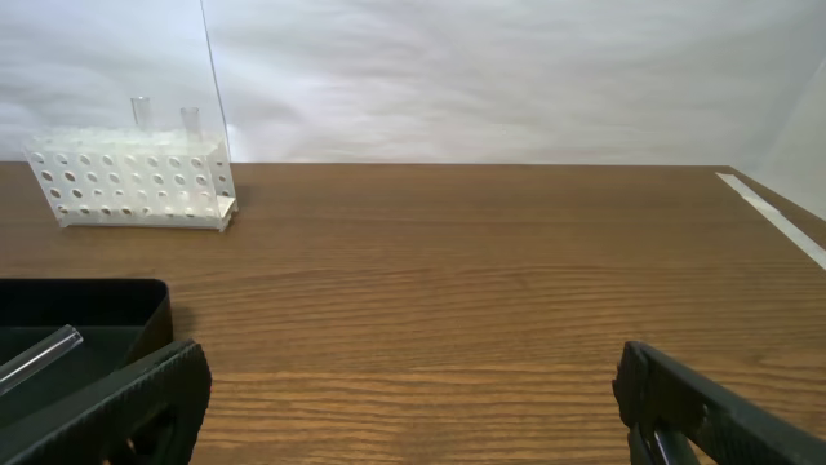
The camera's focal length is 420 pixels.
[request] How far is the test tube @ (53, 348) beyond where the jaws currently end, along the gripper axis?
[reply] 12 centimetres
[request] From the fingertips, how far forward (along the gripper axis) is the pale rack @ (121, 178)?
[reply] 30 centimetres
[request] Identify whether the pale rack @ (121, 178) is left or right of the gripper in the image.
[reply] Left
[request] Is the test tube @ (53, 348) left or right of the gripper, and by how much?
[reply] Left by 27 centimetres
